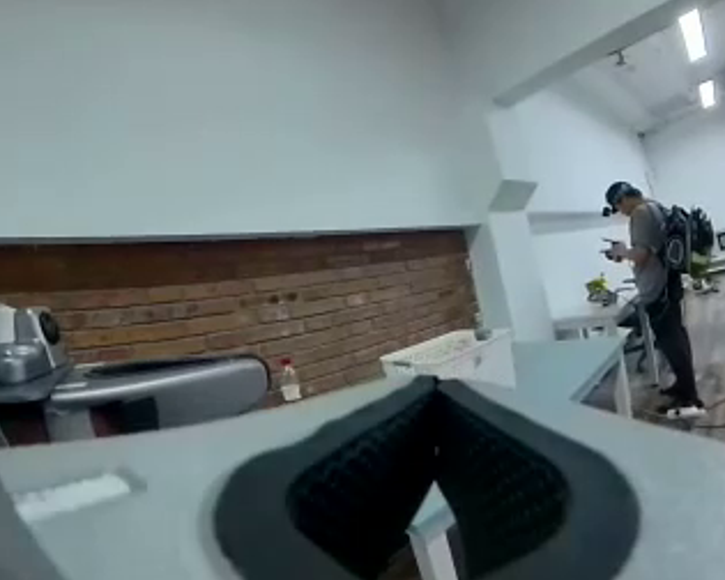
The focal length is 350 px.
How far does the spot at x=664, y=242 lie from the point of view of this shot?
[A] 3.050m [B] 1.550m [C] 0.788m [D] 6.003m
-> [B]
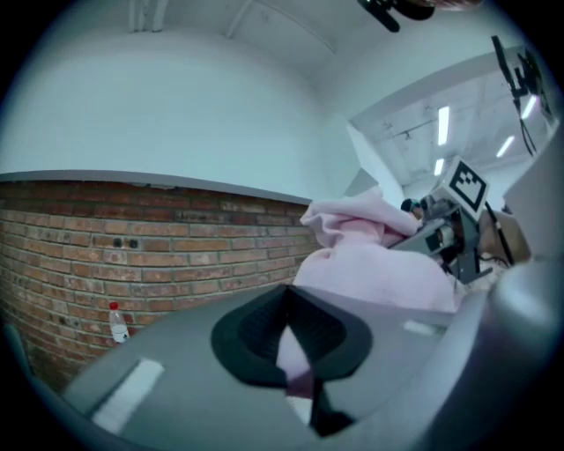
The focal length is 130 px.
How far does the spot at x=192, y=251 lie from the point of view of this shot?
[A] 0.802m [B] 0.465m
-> [B]
